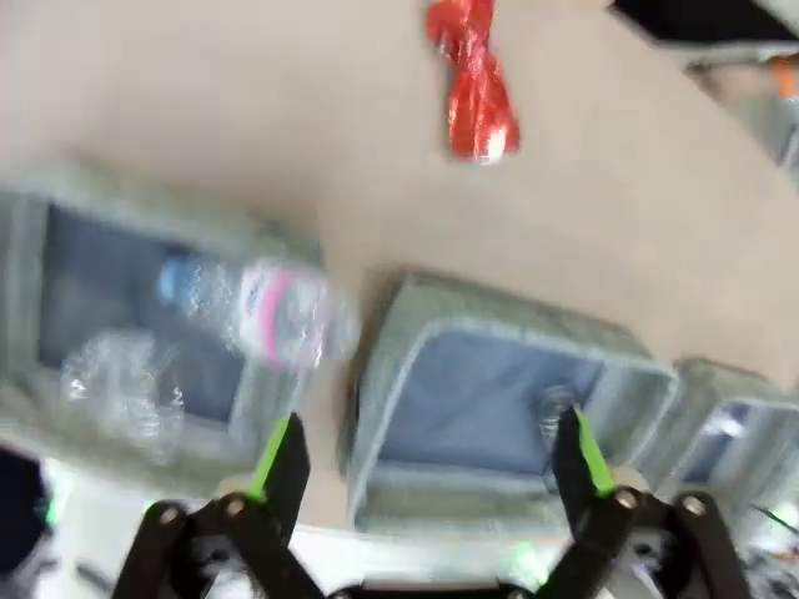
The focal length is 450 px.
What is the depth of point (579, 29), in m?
0.323
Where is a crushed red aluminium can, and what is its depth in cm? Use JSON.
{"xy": [483, 125], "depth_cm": 29.6}
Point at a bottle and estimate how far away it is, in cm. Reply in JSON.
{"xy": [276, 312], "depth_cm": 24.1}
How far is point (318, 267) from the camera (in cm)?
33.0
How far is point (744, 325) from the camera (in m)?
0.492
